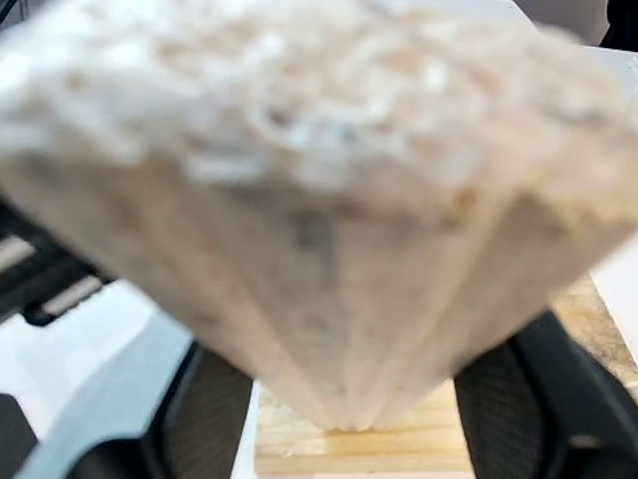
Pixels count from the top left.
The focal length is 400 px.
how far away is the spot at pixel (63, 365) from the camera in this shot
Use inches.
around 8.9 inches
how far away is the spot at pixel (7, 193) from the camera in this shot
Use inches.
around 1.7 inches
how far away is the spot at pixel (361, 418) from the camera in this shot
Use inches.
around 3.7 inches
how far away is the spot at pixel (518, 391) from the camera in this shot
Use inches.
around 2.4 inches
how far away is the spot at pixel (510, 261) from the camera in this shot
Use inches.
around 1.9 inches
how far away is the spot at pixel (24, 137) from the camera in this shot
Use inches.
around 1.6 inches
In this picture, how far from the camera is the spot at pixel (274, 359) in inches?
around 2.7 inches
